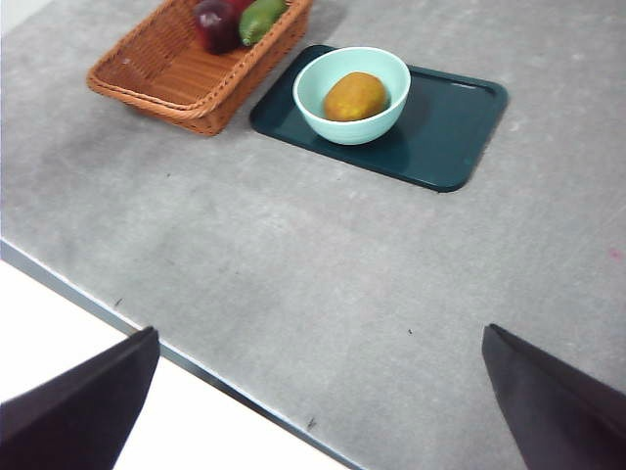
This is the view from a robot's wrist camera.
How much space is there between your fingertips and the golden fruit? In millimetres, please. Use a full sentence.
The distance from the fingertips to the golden fruit is 379 mm.
